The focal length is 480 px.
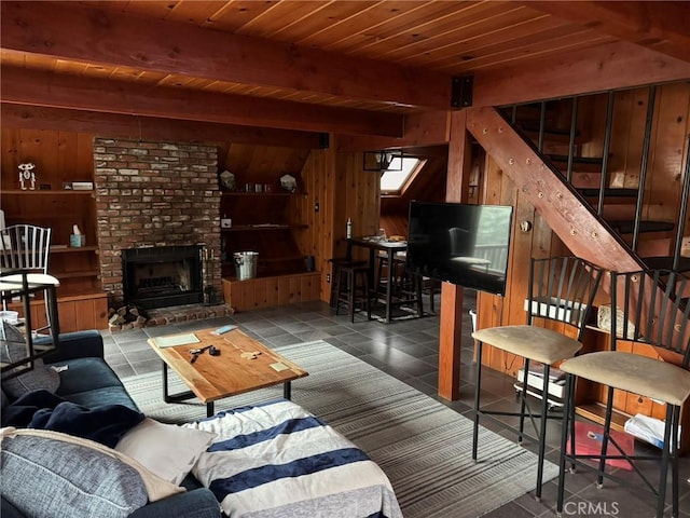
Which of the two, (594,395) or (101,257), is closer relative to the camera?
(594,395)

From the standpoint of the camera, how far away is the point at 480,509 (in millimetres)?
2377

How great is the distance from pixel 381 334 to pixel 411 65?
3020 mm

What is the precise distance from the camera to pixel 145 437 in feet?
5.82

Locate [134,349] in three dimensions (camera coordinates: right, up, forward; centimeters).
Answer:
(-204, -87, 468)

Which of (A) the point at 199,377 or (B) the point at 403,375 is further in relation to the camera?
(B) the point at 403,375

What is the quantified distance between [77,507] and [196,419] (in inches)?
79.8

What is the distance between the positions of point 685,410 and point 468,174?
1.97 meters

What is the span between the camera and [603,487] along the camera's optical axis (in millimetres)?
2551

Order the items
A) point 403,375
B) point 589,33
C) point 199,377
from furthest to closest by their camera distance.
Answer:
point 403,375 → point 199,377 → point 589,33

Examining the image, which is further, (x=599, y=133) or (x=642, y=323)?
(x=599, y=133)

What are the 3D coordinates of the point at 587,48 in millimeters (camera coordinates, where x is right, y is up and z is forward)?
(1287, 1120, 2574)

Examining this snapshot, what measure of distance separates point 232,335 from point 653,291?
2.76m

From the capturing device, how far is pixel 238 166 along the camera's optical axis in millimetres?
6598

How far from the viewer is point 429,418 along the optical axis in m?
3.33

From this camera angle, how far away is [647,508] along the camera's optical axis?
7.87ft

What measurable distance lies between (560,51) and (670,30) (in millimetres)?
1027

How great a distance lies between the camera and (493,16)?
6.98 feet

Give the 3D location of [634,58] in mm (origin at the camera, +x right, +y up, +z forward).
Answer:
(1440, 995, 2408)

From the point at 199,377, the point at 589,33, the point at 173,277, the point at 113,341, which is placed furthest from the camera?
the point at 173,277

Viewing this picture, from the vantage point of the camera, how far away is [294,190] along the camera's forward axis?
6930 millimetres

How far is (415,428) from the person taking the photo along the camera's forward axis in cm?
318

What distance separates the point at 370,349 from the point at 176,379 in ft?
5.97
